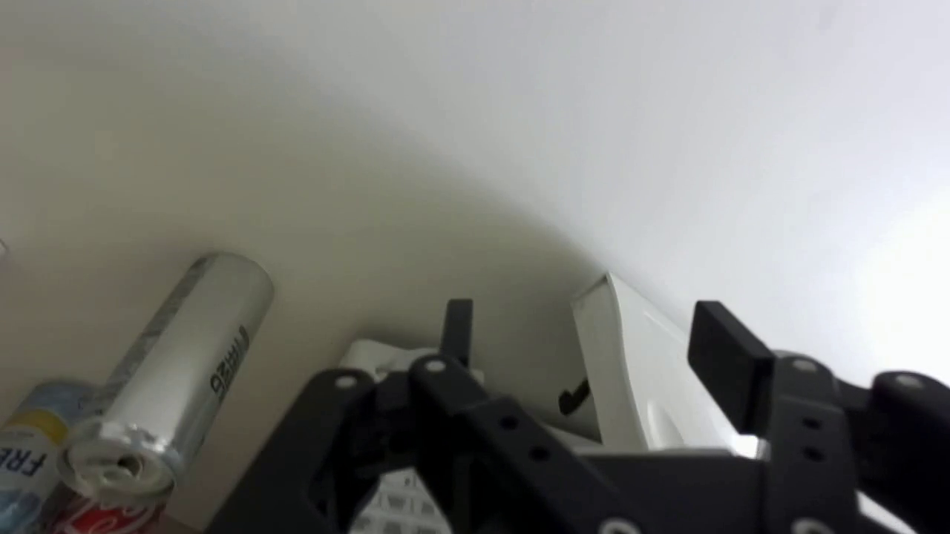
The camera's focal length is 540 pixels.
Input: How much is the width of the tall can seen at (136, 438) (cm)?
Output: Around 5.6 cm.
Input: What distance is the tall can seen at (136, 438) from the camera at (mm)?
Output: Around 251 mm.
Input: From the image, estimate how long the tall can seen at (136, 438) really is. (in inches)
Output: Around 6.2 in.
